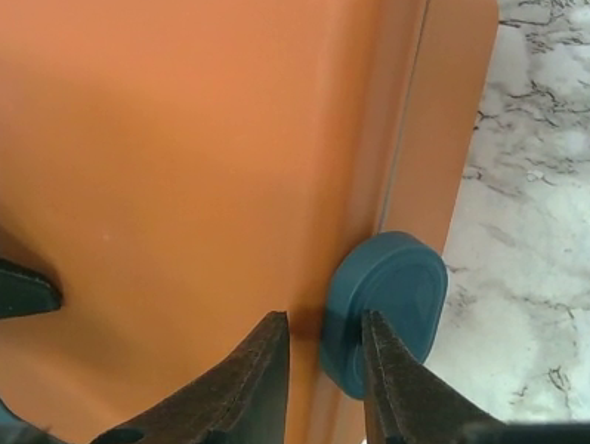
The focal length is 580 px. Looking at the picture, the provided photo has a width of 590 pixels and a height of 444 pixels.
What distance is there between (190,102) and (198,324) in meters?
0.063

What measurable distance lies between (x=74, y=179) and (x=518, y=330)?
0.215m

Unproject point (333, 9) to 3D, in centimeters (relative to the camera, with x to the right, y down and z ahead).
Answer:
(0.9, -4.6, 12.7)

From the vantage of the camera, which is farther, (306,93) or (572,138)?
(572,138)

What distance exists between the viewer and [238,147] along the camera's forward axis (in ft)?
0.488

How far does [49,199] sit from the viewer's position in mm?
190

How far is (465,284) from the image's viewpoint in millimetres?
289

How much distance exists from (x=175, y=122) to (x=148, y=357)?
0.248ft

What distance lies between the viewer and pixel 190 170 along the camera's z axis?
15.9cm

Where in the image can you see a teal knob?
(383, 311)

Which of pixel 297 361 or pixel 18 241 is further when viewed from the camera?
pixel 18 241

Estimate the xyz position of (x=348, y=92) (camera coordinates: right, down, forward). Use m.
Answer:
(0.012, -0.029, 0.133)

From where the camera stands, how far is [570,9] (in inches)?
9.45

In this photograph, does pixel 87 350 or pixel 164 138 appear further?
pixel 87 350

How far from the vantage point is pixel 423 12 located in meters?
0.142

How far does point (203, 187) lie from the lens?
0.518 feet

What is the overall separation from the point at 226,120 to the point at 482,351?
0.206 meters

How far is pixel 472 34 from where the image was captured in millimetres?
202
